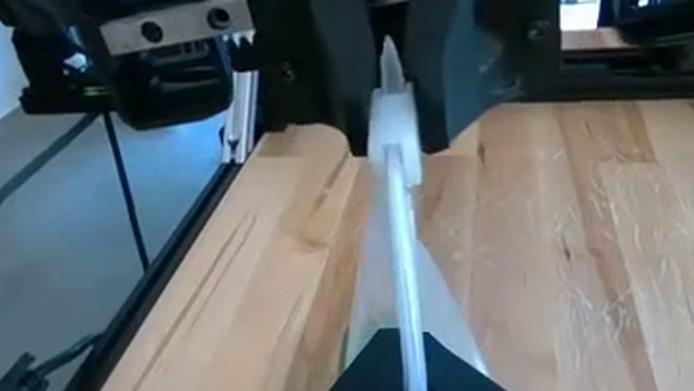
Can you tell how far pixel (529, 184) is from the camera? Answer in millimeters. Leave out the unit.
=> 439
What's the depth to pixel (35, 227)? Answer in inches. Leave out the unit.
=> 75.0
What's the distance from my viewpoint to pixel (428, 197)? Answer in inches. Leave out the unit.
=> 17.3
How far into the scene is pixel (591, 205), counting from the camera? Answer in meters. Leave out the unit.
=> 0.409
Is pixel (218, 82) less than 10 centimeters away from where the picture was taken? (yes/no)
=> no
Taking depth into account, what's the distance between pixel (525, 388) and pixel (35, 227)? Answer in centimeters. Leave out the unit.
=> 193.2
